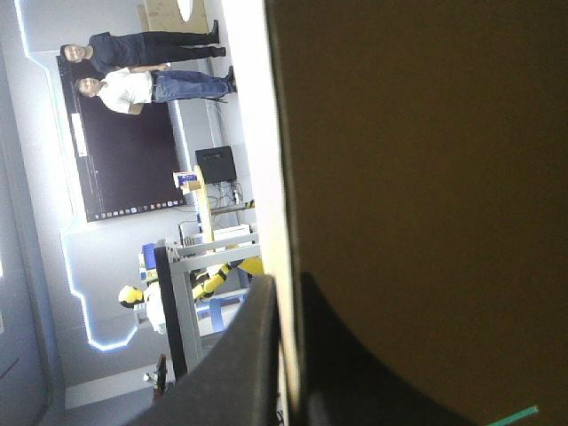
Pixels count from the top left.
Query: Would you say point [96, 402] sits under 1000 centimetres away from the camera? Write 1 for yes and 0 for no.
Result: 1
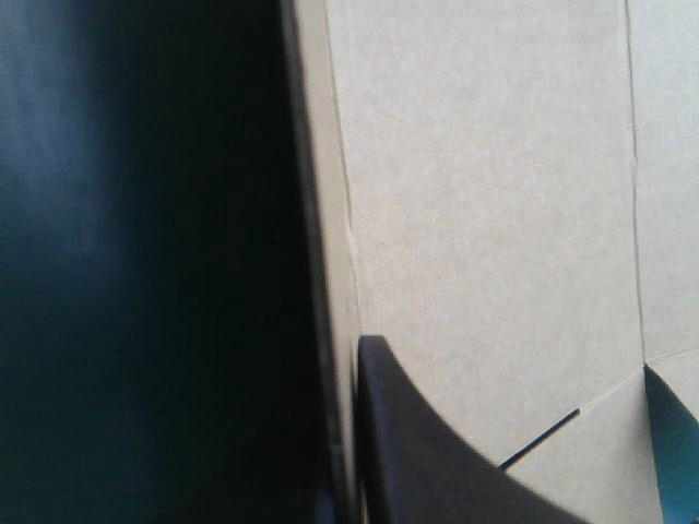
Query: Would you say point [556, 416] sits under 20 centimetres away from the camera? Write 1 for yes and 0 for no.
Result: 0
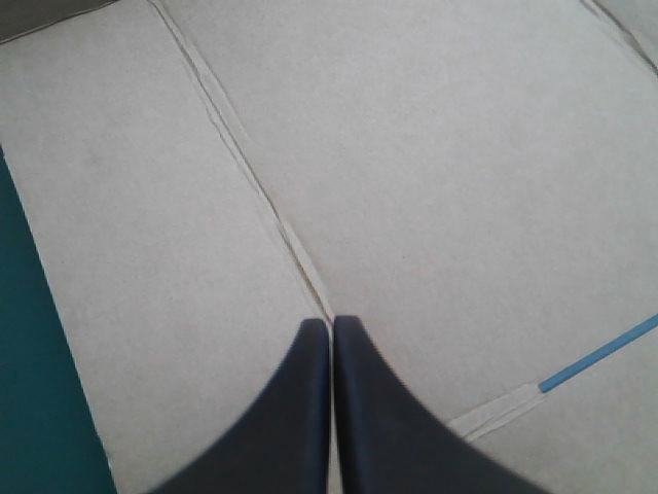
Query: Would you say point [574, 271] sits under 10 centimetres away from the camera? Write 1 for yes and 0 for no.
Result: 0
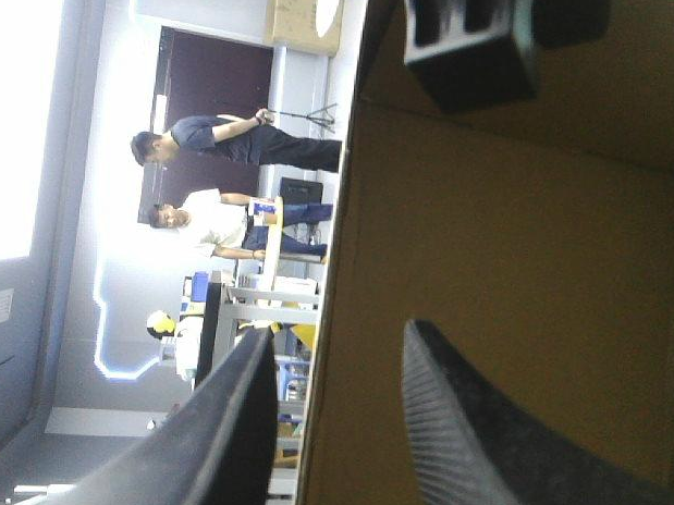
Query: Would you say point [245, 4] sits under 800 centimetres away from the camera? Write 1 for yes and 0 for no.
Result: 1
